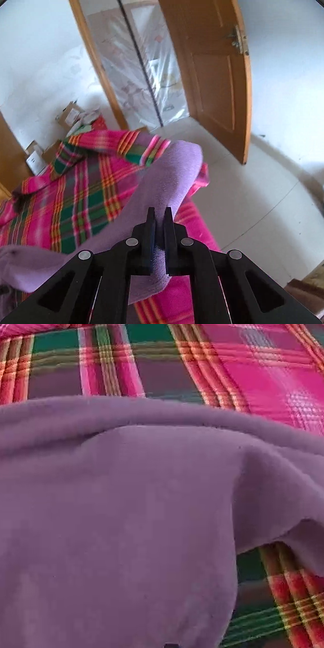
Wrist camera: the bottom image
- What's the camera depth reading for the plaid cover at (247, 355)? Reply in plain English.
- Judging by eye, the plaid cover at (247, 355) is 10.7 in from the camera.
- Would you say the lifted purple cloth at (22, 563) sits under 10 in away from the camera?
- Yes
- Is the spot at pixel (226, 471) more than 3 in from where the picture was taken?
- Yes
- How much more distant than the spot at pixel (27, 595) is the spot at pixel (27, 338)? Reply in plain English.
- The range offset of the spot at pixel (27, 338) beyond the spot at pixel (27, 595) is 4.7 in.
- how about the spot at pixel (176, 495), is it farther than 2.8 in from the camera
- Yes
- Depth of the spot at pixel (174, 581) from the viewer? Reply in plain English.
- The camera depth at the spot at pixel (174, 581) is 5.5 in.
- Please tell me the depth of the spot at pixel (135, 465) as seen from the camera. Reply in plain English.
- Along the camera's viewing axis, the spot at pixel (135, 465) is 6.4 in out.
